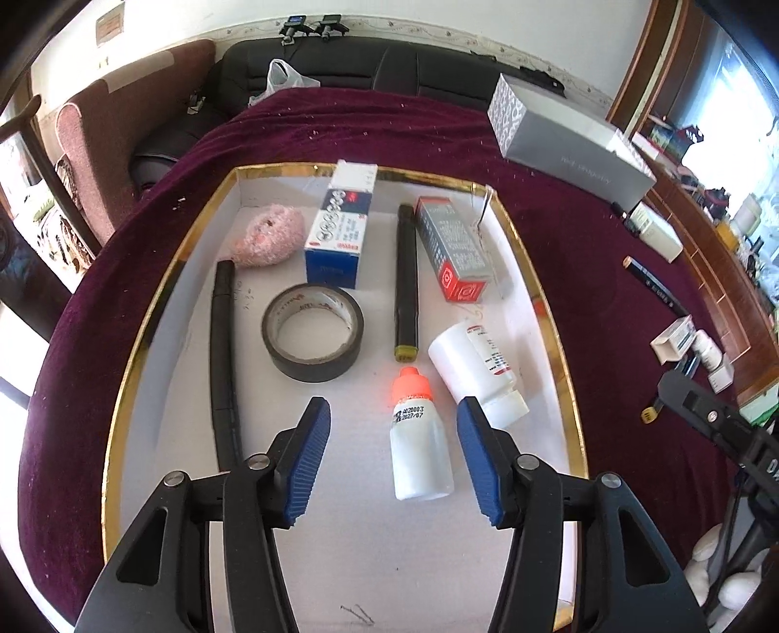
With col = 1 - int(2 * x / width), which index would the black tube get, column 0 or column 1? Column 1.
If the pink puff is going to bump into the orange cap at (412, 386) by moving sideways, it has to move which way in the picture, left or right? Right.
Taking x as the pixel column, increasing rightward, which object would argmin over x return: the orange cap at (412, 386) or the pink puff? The pink puff.
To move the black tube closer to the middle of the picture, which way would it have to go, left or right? Right.
